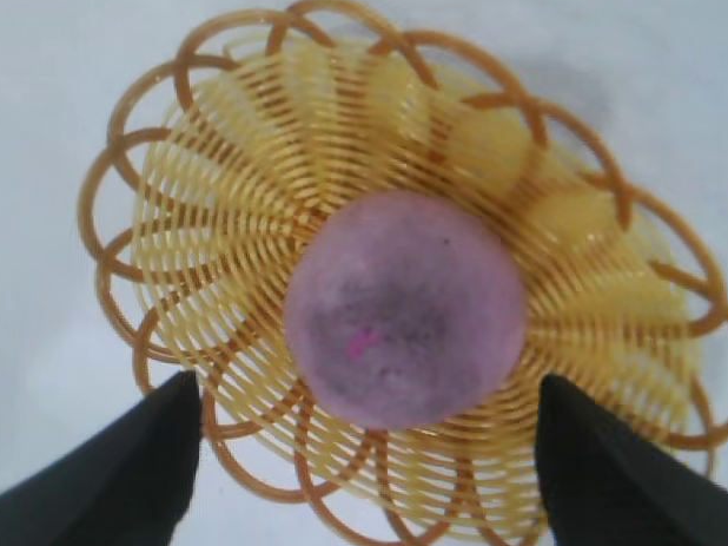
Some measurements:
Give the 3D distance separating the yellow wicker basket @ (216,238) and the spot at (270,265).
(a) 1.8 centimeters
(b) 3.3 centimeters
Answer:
a
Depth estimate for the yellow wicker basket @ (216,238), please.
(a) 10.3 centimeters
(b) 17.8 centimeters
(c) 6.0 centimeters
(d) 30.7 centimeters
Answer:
b
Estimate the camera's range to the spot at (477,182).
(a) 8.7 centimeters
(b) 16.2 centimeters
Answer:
b
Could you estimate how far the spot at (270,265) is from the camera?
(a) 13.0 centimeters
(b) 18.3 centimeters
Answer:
b
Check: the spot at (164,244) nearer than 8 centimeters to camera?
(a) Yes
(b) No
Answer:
b
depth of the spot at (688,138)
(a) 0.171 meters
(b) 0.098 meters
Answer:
a
